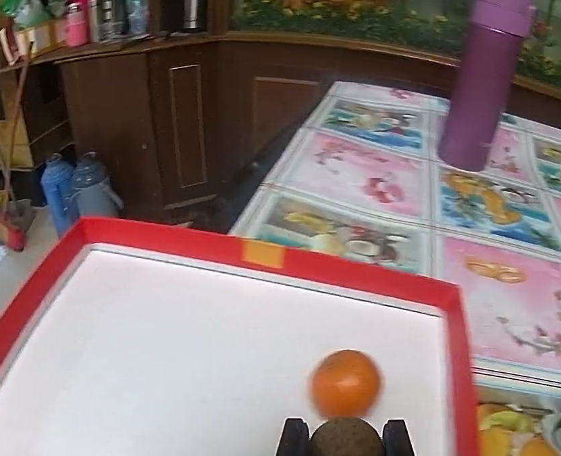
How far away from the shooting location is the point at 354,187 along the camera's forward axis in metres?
0.392

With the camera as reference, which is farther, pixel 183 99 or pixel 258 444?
pixel 183 99

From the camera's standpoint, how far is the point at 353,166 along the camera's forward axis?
0.424 meters

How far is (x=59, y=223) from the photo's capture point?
1.543 meters

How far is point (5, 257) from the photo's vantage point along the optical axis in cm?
156.8

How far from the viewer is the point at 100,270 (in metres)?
0.269

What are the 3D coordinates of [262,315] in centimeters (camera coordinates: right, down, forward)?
(-1.1, 5.1, 24.3)

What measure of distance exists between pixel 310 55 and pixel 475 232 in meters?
1.096

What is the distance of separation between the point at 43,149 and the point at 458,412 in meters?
2.103

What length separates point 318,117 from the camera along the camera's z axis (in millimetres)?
519

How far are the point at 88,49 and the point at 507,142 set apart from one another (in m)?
1.413

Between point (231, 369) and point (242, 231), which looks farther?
point (242, 231)

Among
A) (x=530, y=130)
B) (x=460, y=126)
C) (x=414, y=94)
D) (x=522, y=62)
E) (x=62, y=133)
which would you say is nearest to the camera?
(x=460, y=126)

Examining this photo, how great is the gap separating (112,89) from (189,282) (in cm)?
134.9

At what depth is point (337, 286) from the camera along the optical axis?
259 mm

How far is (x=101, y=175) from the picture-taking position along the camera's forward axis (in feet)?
4.749

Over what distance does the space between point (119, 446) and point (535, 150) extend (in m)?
0.594

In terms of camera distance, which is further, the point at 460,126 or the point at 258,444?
the point at 460,126

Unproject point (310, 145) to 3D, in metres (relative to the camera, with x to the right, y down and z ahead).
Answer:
(0.030, -0.090, 0.449)

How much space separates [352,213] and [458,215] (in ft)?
0.341

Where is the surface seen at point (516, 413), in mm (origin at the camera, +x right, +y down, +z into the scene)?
(136, 103, 195)

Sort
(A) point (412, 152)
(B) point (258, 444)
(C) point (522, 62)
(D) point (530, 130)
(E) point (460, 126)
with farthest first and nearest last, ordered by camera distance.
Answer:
(C) point (522, 62) > (D) point (530, 130) > (A) point (412, 152) > (E) point (460, 126) > (B) point (258, 444)

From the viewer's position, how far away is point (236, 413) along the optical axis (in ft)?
0.620
